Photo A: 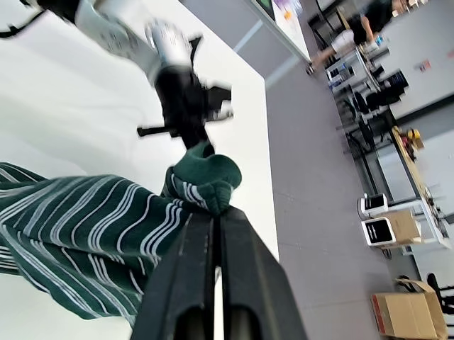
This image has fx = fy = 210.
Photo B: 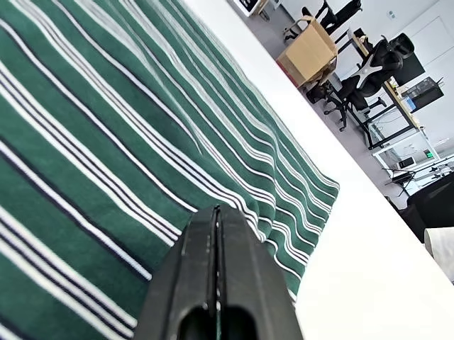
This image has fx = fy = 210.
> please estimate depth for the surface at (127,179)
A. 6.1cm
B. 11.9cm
B. 11.9cm
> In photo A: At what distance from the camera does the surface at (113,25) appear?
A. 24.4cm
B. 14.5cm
A. 24.4cm
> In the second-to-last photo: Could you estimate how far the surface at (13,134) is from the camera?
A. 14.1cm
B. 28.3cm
B. 28.3cm
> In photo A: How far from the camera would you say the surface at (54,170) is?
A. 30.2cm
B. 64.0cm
A. 30.2cm
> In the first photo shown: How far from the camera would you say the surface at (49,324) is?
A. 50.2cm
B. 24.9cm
B. 24.9cm
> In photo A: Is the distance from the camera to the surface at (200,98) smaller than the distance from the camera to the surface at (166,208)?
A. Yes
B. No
B. No
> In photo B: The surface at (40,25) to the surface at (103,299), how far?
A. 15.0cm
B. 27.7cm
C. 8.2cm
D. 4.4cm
A. 15.0cm
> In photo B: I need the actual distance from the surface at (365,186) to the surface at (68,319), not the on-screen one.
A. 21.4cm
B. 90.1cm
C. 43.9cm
C. 43.9cm
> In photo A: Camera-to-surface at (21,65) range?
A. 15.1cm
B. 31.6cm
B. 31.6cm
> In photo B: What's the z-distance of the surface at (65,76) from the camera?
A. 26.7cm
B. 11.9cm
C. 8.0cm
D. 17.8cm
B. 11.9cm
